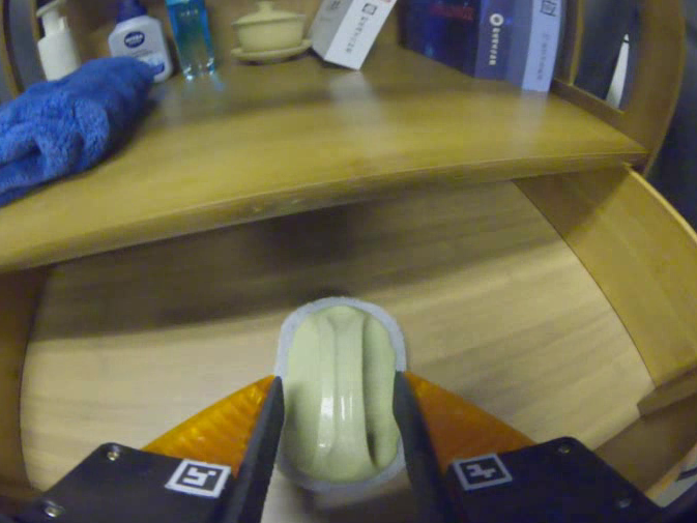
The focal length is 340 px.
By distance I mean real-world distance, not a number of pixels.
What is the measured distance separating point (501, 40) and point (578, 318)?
26.5 cm

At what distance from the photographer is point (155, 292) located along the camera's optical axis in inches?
9.07

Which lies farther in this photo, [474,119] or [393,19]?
[393,19]

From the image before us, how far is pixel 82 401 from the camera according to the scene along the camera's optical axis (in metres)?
0.17

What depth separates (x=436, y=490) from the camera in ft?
0.21

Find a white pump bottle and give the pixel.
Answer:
(56, 42)

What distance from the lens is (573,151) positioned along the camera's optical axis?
15.3 cm

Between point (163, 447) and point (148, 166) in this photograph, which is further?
point (148, 166)

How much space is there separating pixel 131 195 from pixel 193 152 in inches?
1.63

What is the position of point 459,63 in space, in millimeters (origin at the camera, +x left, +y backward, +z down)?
(-104, -250, -207)

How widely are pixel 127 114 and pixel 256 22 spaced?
0.17 meters

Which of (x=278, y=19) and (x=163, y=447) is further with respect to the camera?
(x=278, y=19)

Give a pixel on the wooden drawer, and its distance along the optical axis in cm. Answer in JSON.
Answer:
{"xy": [600, 251], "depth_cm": 21.7}

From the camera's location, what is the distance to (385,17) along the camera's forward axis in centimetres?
20.5

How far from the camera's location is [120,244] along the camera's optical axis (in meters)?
0.12

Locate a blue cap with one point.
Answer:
[131, 8]

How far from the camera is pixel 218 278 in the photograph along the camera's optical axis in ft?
0.78

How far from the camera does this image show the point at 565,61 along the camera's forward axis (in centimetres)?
19.6

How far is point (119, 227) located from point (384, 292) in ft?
0.55

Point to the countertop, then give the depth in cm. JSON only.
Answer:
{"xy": [310, 147], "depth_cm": 14.6}

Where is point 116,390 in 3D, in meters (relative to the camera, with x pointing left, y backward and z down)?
(0.158, -0.177, 0.104)

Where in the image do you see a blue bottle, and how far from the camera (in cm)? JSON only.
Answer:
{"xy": [189, 25], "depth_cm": 22.4}

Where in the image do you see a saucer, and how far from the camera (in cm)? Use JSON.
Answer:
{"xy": [270, 55], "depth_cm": 26.2}
